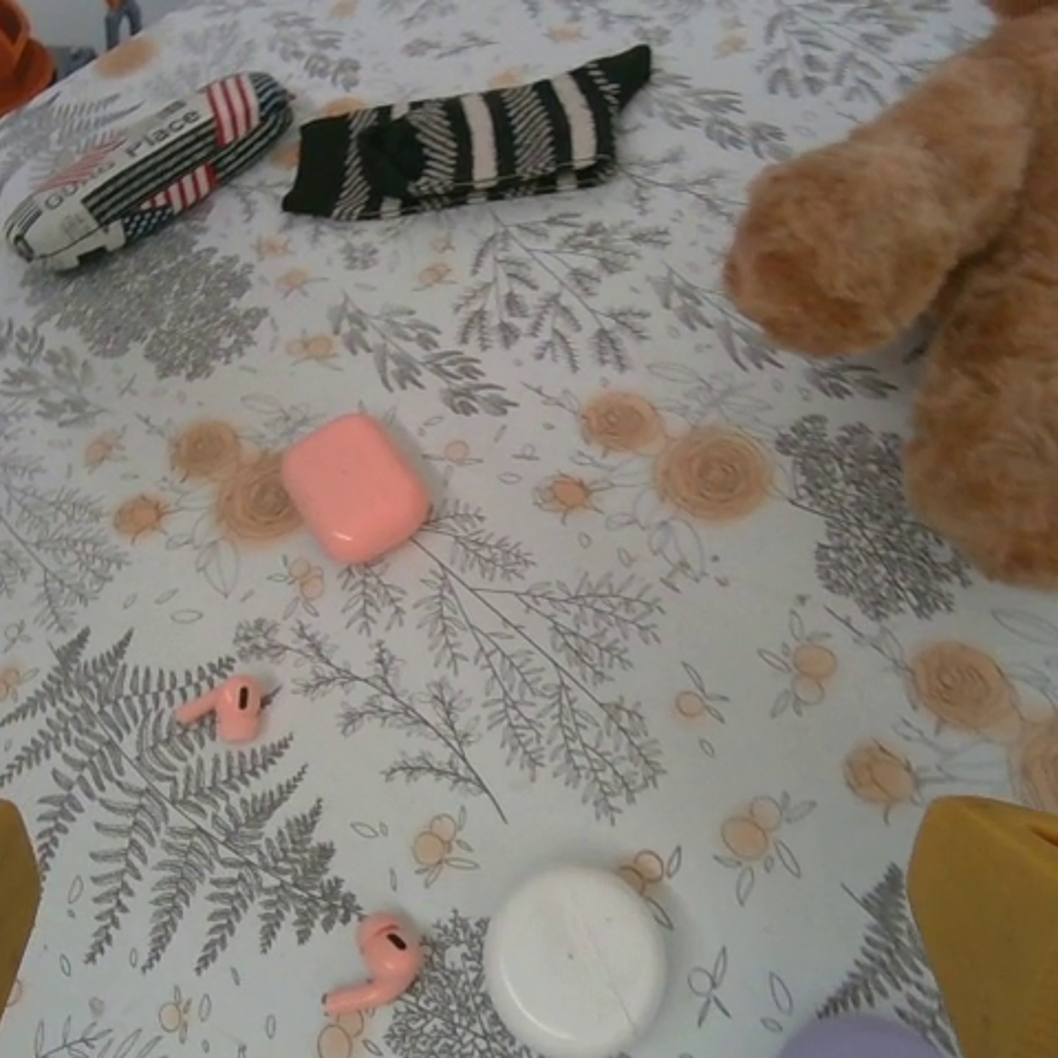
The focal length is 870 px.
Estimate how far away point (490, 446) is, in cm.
34.4
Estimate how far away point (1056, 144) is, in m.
0.269
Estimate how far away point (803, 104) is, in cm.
41.0
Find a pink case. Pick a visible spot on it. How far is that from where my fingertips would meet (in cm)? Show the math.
Where the fingertips would meet: at (472, 843), depth ~ 9.4 cm
Pink case: at (360, 494), depth ~ 31.8 cm
Ahead = object depth - fingertip depth = 31.8 - 9.4 = 22.4 cm
Right of the fingertips ~ -4.0 cm
Down from the fingertips ~ -4.6 cm
Total distance = sqrt(ahead**2 + right**2 + down**2) = sqrt(22.4**2 + (-4.0)**2 + (-4.6)**2) = 23.2 cm
